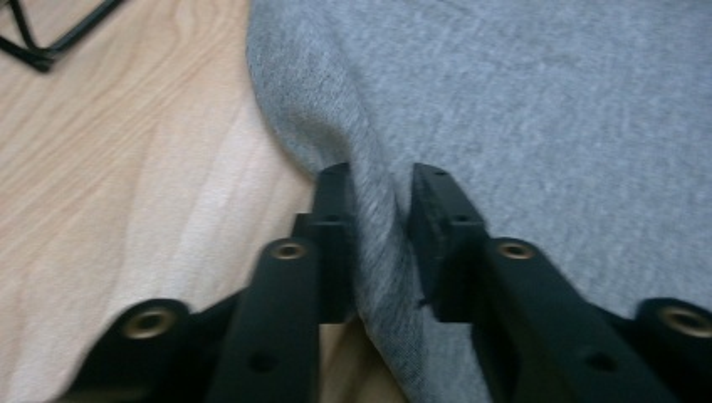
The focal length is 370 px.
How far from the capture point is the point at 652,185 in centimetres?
11.2

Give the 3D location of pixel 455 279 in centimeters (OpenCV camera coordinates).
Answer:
(2.1, 1.7, 7.8)

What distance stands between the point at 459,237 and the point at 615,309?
0.185ft

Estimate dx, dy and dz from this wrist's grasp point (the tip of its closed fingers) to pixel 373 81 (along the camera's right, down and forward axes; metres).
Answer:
(-0.004, -0.041, 0.006)

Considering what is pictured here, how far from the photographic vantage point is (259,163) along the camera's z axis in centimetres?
11.6

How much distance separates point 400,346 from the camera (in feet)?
0.279

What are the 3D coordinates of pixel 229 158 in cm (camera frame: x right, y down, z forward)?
(-4.0, -1.4, 11.6)

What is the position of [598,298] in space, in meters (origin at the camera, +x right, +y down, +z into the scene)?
(0.065, 0.026, 0.097)

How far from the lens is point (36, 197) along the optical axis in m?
0.106

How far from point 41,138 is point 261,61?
73mm

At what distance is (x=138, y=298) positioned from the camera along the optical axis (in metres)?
0.098

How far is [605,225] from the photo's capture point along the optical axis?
105mm

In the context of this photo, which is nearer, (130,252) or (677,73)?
(130,252)

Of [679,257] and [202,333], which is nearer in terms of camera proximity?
[202,333]

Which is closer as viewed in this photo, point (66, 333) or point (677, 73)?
point (66, 333)

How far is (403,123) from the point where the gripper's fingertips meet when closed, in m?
0.026

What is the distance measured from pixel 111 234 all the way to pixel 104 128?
37 mm

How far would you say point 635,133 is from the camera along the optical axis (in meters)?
0.121

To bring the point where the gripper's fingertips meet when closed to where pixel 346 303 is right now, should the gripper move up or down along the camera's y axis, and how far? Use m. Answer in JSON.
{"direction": "down", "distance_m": 0.020}

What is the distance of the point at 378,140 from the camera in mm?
106

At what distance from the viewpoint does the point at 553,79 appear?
0.128m

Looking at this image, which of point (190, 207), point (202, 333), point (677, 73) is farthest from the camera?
point (677, 73)

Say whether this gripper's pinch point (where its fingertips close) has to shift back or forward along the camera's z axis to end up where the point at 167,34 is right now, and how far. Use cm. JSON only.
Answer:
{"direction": "forward", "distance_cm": 2.1}

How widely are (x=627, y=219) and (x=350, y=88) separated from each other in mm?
90

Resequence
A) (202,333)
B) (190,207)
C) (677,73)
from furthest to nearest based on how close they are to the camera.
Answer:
1. (677,73)
2. (190,207)
3. (202,333)

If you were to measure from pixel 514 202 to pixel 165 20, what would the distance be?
0.138m
